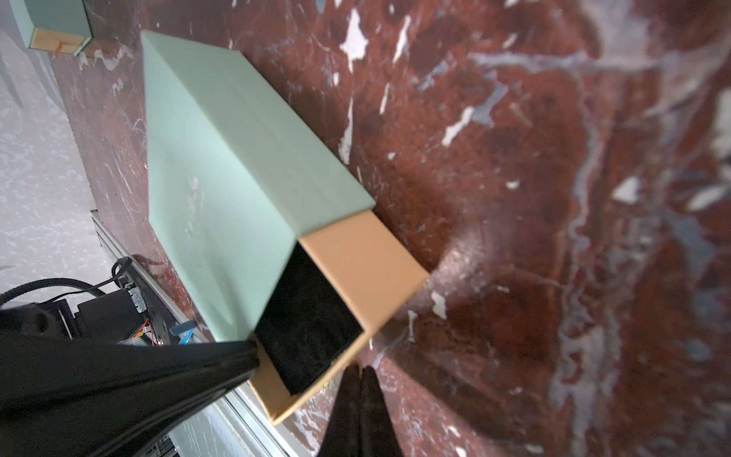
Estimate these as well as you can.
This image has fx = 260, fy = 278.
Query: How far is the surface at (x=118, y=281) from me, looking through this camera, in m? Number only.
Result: 0.40
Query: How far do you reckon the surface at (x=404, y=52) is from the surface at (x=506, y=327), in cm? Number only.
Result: 8
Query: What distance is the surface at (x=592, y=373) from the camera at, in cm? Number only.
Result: 6
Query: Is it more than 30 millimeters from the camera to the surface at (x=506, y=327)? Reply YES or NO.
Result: YES.
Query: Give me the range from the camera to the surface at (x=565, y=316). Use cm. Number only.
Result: 6
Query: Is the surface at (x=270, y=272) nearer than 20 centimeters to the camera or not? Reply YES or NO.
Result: YES.
